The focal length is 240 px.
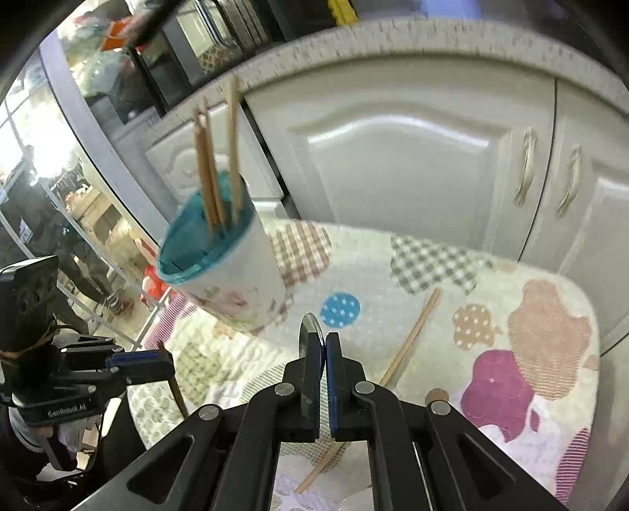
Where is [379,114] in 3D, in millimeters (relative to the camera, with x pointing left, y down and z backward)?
(-80, -210, -252)

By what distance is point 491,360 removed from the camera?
0.168m

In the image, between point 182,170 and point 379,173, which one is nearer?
point 379,173

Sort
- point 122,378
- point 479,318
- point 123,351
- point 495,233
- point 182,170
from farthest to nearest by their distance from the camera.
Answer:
point 182,170 → point 495,233 → point 479,318 → point 123,351 → point 122,378

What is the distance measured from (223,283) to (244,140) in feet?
0.963

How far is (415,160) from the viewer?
0.923 feet

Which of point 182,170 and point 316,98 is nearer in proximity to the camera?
point 316,98

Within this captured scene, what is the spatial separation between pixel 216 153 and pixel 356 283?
384 millimetres

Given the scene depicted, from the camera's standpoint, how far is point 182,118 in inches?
14.03

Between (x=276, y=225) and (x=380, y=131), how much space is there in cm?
21.4

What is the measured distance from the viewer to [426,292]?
232 millimetres

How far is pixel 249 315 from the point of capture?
24.3 cm

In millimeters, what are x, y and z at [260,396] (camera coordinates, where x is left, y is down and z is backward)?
(19, 40, -75)

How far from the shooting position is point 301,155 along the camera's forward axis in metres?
0.366

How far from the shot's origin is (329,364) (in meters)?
0.096

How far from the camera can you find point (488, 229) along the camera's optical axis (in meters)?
0.299

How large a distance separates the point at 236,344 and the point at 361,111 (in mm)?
331
